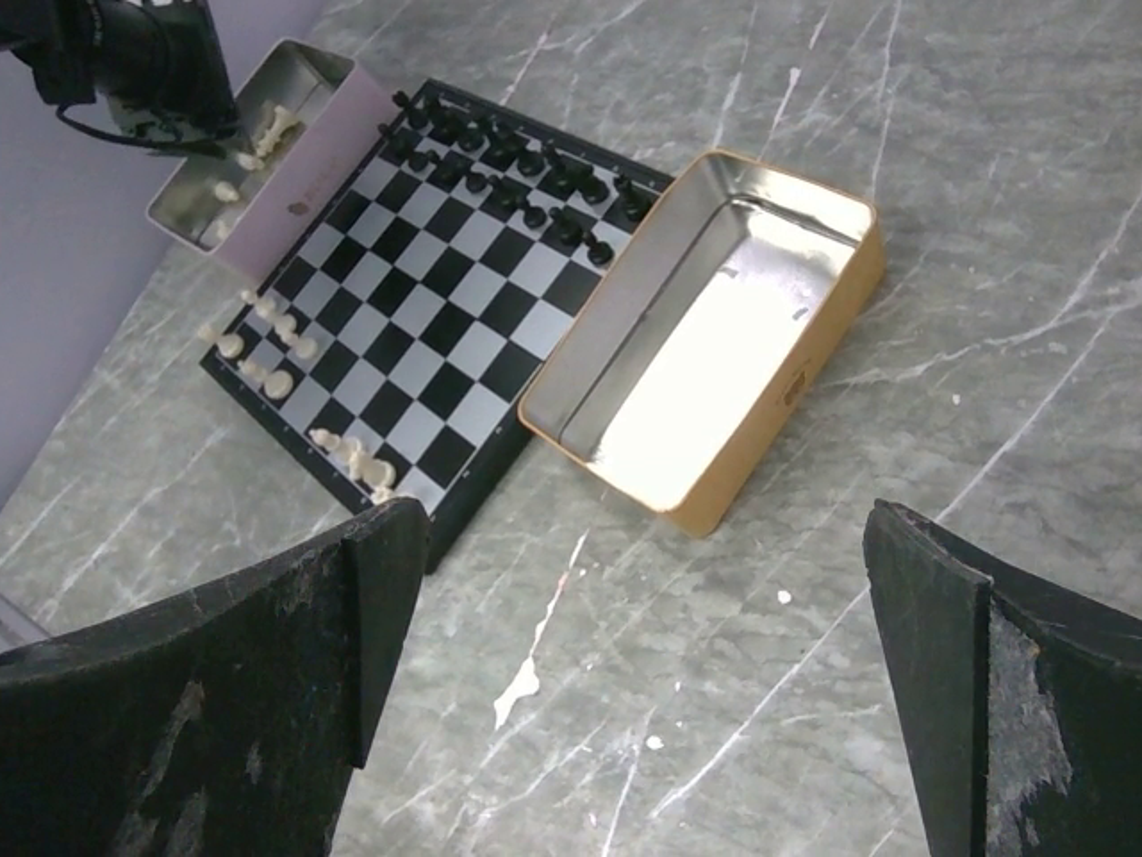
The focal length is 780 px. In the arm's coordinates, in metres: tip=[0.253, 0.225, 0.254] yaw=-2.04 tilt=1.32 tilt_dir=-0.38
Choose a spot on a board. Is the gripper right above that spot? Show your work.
Board: pixel (434, 290)
Spot straight below the gripper: (837, 672)
Error right in the image ≈ -0.241 m
Error up in the image ≈ 0.251 m
Image right, in the arm's axes = (cos(yaw), sin(yaw)) = (cos(-2.04), sin(-2.04)) = (-0.452, -0.892)
Image up, in the arm's axes = (-sin(yaw), cos(yaw)) = (0.892, -0.452)
Move = error right * image right + error up * image up = -0.241 * (-0.452, -0.892) + 0.251 * (0.892, -0.452) = (0.333, 0.102) m
Target = tip + move = (0.253, 0.225) + (0.333, 0.102) = (0.586, 0.327) m
Length of the move = sqrt(0.333^2 + 0.102^2) = 0.348 m
Lined up (within 0.02 m)? 0.348 >= 0.02, so no
